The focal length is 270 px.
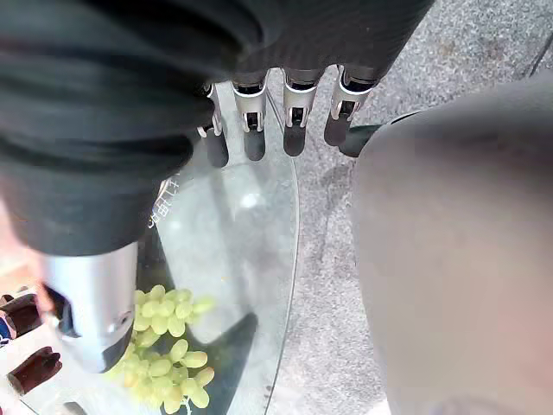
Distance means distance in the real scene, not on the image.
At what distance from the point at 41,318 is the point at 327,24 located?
0.665 m

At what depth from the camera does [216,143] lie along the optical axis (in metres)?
0.131

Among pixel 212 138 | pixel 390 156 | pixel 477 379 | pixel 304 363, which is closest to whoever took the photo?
pixel 477 379

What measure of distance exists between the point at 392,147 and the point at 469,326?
5.4 centimetres

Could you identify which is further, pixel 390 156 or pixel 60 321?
pixel 390 156

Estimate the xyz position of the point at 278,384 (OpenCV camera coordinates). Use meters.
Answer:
(0.049, 0.540, 0.914)

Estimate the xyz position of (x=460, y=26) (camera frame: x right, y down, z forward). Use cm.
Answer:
(40.4, -40.3, 56.0)

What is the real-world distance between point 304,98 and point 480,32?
2.244 feet

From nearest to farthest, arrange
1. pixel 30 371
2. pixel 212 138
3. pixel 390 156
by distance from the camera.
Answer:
1. pixel 390 156
2. pixel 212 138
3. pixel 30 371

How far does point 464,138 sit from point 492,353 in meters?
0.047

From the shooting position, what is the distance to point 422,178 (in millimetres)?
70

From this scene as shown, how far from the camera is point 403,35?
7.4cm

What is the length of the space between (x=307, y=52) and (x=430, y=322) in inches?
2.89

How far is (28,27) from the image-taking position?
3.4cm

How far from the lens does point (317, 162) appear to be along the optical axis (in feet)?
2.218

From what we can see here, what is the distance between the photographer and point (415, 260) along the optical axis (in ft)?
0.222

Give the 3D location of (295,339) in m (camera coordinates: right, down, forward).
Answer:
(0.099, 0.363, 0.846)

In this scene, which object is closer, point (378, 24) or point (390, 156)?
point (378, 24)

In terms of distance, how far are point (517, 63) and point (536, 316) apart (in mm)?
765

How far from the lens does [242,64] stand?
0.070 metres

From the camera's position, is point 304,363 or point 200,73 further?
point 304,363

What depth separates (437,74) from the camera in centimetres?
59.3

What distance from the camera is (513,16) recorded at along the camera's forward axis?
0.531 metres
